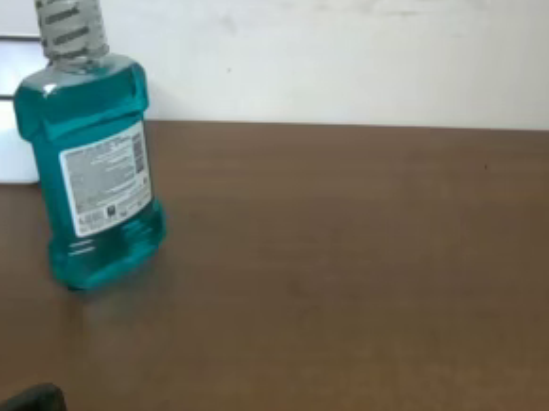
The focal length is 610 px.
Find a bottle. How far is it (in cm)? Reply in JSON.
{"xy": [78, 100], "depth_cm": 33.3}
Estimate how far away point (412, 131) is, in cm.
62.7
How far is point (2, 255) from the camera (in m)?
0.410
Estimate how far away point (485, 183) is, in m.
0.536
